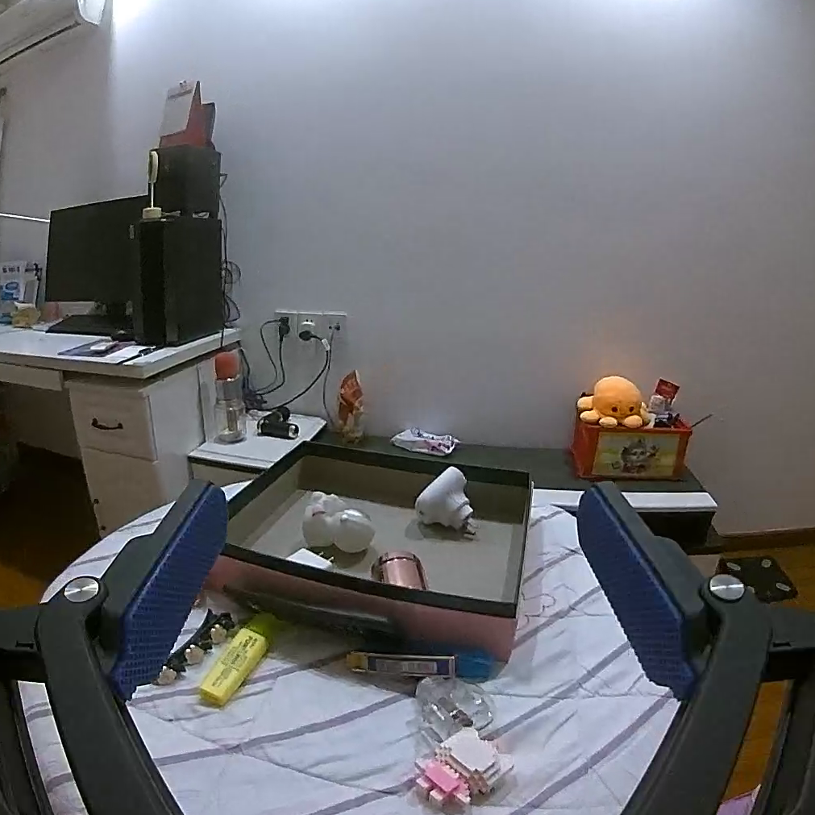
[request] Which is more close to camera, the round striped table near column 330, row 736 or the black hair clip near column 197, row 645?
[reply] That's the round striped table.
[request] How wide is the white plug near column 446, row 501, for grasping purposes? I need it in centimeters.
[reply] Roughly 5.6cm.
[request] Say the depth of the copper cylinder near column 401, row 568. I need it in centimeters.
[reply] Close to 37.0cm.
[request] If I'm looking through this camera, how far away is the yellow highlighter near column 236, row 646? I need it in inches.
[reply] 12.1in, roughly.
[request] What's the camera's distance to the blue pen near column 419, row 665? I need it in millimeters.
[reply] It's about 293mm away.
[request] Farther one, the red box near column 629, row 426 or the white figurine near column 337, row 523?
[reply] The farther one is the red box.
